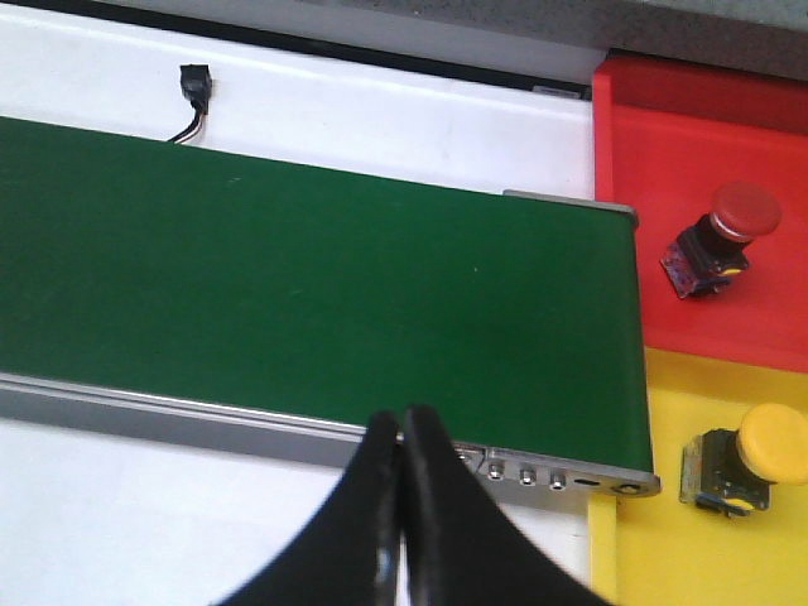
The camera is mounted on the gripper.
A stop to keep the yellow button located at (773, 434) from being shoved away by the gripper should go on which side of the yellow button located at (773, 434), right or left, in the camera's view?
Right.
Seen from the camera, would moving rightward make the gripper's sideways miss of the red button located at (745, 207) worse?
No.
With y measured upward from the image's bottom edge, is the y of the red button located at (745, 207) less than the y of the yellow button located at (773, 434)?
No.
